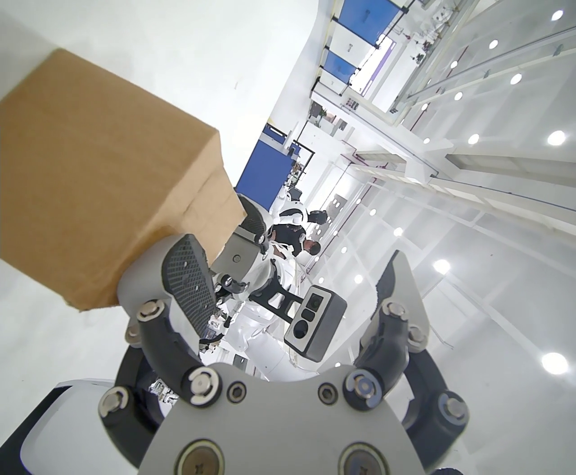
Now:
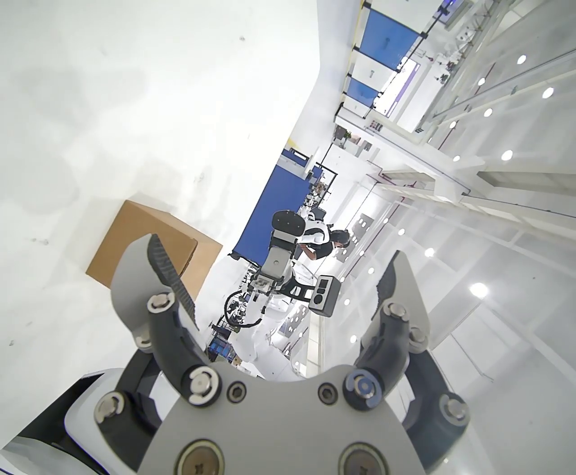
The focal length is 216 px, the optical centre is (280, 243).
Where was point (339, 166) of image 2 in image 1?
[315, 145]
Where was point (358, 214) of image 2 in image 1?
[333, 194]
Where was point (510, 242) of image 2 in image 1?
[472, 222]
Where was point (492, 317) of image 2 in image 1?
[453, 291]
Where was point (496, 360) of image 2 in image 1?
[456, 329]
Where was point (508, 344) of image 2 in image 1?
[467, 315]
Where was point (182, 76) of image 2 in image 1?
out of view
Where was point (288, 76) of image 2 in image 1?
[288, 13]
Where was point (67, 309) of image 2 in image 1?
out of view
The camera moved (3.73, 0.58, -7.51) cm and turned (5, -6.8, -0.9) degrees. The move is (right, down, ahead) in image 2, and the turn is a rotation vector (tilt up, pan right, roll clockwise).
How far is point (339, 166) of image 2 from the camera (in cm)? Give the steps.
Same point in image 1: (315, 145)
Lens distortion: small
Corrected for the turn = (315, 145) rotated by (-5, 6.8, 0.9) degrees = (342, 165)
Parallax in x = 342 - 339 = 3 px, too small to triangulate
Depth: about 793.1 cm
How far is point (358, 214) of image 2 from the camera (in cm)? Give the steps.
Same point in image 1: (333, 194)
Lens distortion: small
Corrected for the turn = (333, 194) rotated by (-5, 6.8, 0.9) degrees = (361, 213)
Parallax in x = 361 - 358 = 3 px, too small to triangulate
Depth: about 818.9 cm
